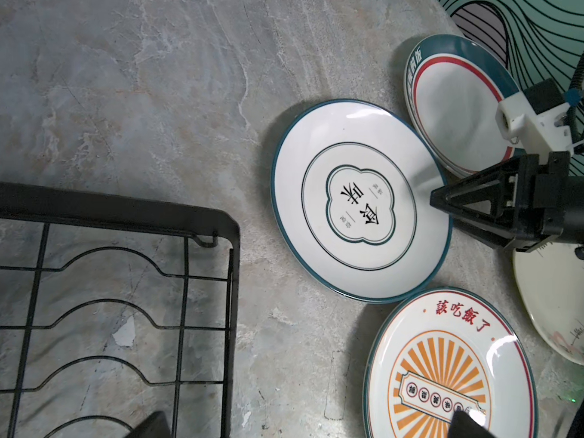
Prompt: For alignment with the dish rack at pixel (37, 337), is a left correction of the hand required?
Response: yep

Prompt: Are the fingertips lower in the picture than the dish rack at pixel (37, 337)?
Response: yep

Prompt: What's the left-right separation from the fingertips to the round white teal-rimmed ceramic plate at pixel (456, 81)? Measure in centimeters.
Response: 20.0 cm right

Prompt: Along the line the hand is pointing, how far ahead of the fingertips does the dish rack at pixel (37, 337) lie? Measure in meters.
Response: 0.091 m

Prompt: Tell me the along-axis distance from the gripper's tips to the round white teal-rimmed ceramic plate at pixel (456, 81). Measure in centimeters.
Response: 38.6 cm

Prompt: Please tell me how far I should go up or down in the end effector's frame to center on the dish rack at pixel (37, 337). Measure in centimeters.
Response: 4.8 cm down

